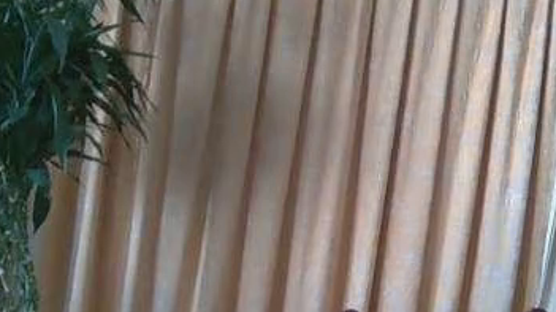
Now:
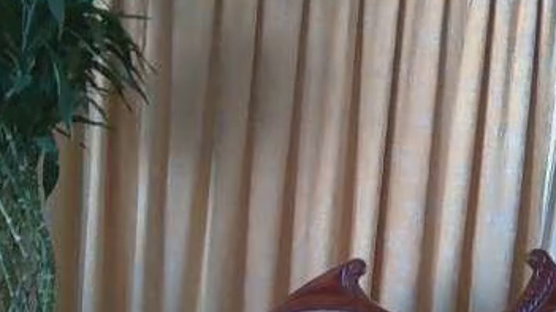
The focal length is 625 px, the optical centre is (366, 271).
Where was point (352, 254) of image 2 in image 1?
[346, 304]
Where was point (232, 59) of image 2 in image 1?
[235, 101]
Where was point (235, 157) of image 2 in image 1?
[232, 199]
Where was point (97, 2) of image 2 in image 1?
[102, 38]
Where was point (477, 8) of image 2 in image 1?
[483, 64]
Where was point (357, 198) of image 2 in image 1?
[354, 246]
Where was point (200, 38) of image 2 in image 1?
[204, 79]
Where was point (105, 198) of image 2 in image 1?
[97, 234]
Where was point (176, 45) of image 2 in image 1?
[180, 84]
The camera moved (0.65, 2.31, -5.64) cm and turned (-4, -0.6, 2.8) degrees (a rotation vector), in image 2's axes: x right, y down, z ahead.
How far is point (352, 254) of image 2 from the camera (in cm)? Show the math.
In image 1: (346, 304)
Lens distortion: small
With the camera's turn undone = (346, 304) rotated by (4, 0.6, -2.8) degrees = (353, 261)
Disparity in y = 261 - 254 = 7 px, too small to triangulate
Depth by eye ~ 245.1 cm
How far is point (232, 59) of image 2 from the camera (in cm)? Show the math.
In image 1: (235, 101)
Lens distortion: small
With the camera's turn undone = (235, 101) rotated by (4, 0.6, -2.8) degrees = (230, 60)
Disparity in x = 230 - 232 = -2 px, too small to triangulate
Depth by eye ~ 236.7 cm
